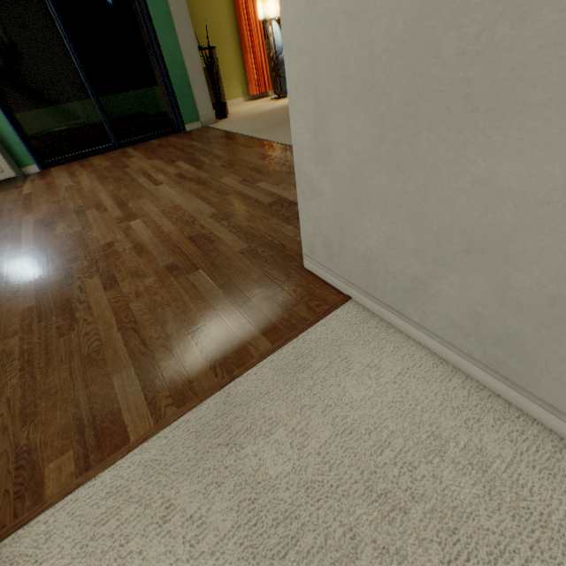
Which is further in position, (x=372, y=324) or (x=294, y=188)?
(x=294, y=188)

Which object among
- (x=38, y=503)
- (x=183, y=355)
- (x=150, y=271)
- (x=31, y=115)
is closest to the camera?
(x=38, y=503)

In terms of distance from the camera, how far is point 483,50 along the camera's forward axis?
50 cm

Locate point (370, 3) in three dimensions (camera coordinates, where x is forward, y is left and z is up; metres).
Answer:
(0.61, -0.19, 0.60)

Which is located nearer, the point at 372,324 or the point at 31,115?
the point at 372,324

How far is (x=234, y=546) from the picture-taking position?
2.11ft

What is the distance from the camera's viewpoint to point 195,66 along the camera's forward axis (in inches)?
157

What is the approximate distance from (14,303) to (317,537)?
68.7 inches

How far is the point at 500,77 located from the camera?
50 cm

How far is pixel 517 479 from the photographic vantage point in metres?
0.67

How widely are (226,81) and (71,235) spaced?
5096 mm

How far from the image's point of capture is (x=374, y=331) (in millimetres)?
1048

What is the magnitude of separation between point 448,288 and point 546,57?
20.0 inches

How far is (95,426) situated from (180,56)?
468 centimetres

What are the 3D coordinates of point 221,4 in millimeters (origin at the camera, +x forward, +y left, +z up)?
(4953, 1076, 4868)

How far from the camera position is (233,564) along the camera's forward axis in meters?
0.62

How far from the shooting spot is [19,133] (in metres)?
3.28

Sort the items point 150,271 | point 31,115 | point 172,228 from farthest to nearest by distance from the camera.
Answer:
point 31,115
point 172,228
point 150,271

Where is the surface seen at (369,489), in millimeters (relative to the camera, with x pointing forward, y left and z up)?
(690, -210, -504)

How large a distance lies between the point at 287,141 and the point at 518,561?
3.43m

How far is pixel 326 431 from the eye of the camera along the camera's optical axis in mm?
804

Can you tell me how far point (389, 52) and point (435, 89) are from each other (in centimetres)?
14

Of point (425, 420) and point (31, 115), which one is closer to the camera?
point (425, 420)
